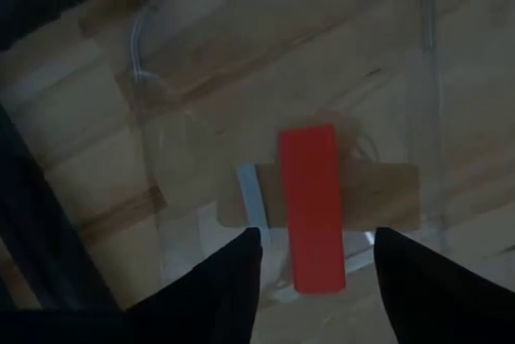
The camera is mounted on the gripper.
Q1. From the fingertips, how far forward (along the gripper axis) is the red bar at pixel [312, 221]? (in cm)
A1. 4.3 cm

